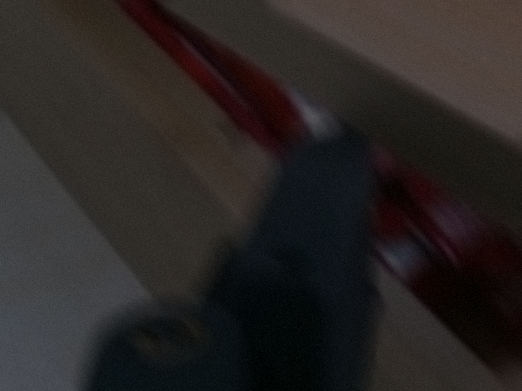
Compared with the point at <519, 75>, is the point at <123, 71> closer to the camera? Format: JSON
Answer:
{"estimate": false}
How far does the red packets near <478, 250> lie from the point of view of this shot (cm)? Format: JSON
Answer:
{"estimate_cm": 18.4}
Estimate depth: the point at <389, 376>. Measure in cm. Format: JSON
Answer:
{"estimate_cm": 12.5}
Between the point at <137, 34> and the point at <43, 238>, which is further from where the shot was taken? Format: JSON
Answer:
{"estimate": "point at <43, 238>"}
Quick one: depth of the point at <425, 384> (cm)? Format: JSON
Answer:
{"estimate_cm": 12.2}
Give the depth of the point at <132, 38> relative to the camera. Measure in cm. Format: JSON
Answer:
{"estimate_cm": 17.5}
